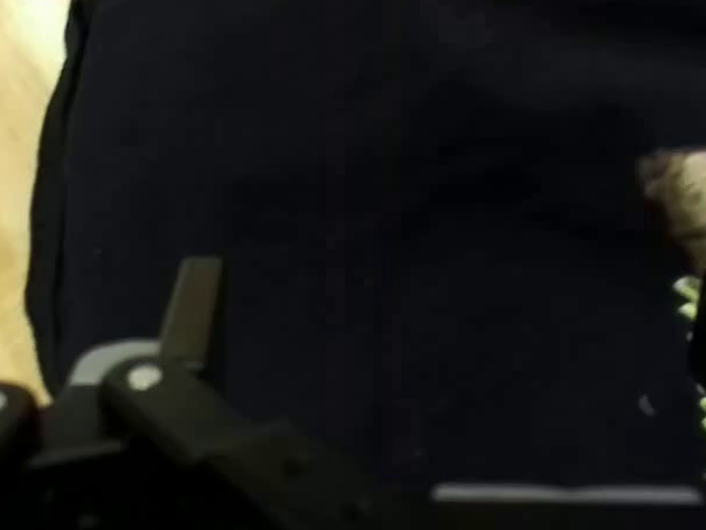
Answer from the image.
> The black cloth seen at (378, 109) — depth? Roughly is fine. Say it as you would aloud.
Twenty-eight centimetres
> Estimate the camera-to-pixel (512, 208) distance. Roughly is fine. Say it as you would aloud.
Twenty-seven centimetres
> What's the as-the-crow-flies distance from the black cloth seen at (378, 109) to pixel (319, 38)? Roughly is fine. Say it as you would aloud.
Three centimetres
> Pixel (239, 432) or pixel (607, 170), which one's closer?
Pixel (239, 432)
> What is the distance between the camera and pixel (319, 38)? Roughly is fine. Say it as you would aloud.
Twenty-nine centimetres
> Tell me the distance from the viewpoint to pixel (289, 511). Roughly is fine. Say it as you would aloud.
Eight centimetres
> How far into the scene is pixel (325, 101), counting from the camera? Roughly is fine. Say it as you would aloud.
Twenty-nine centimetres
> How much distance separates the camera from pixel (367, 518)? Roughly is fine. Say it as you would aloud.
Eight centimetres
